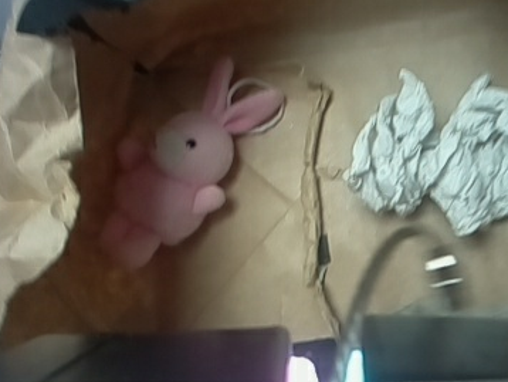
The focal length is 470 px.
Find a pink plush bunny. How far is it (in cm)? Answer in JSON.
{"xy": [168, 188], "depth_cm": 21.2}
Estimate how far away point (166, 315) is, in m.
0.23
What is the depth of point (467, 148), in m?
0.19
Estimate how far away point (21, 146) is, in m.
0.14
